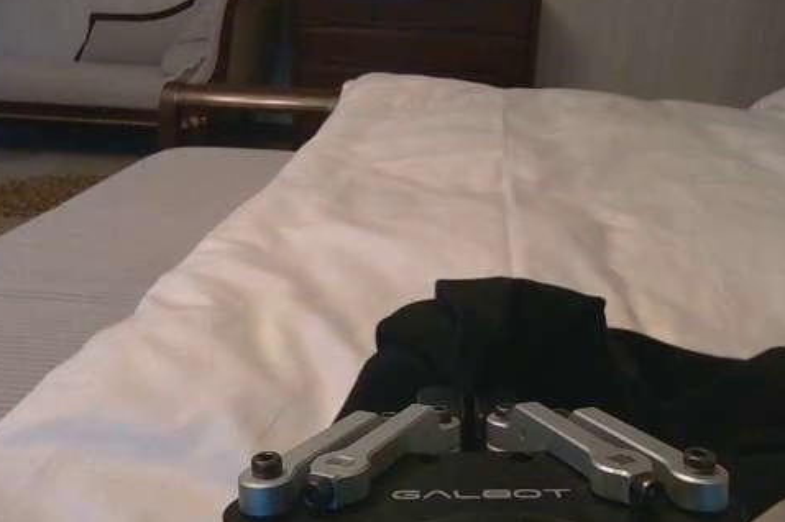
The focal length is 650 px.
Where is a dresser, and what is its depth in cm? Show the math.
Position in the image: (450, 27)
Endpoints: (290, 30), (536, 35)
Size in the image = √((536 - 290)² + (35 - 30)²) = 246 px
Physical size ≈ 109.3 cm
Distance from the camera = focal length · physical size / size in the image = 650 · 109.3 / 246 = 288.8 cm
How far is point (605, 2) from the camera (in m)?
3.208
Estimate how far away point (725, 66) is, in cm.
328.1
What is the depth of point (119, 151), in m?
3.116
